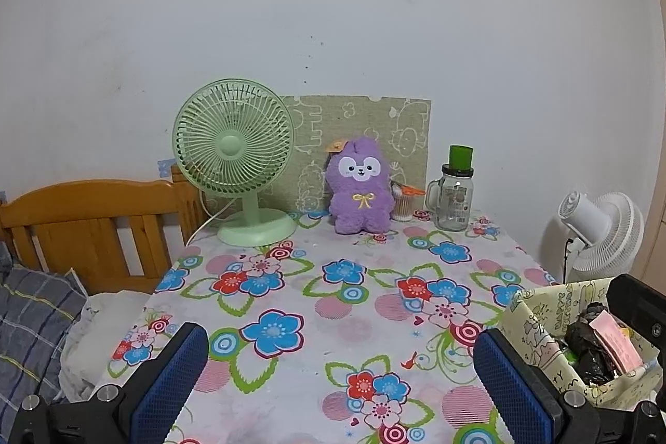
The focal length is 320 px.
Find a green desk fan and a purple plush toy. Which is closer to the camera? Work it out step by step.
Green desk fan: at (232, 137), depth ~ 48.9 cm
Purple plush toy: at (357, 172), depth ~ 67.3 cm
Comparison: 48.9 < 67.3
Answer: green desk fan
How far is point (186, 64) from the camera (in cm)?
62.4
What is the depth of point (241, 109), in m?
0.48
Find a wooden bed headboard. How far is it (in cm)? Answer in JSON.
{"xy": [71, 219], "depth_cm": 70.7}
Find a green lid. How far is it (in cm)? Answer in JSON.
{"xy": [458, 153], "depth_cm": 63.4}
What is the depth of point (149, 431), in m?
0.06
